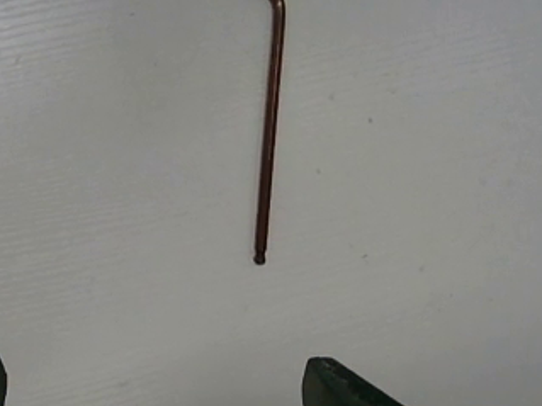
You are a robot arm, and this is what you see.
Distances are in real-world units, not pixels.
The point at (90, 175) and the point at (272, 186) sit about ten centimetres from each other.
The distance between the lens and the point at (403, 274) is thirty-nine centimetres.
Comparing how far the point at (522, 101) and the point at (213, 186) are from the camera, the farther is the point at (522, 101).
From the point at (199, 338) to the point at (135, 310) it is four centimetres.
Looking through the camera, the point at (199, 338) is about thirty-five centimetres away.
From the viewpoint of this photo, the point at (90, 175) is thirty-three centimetres away.
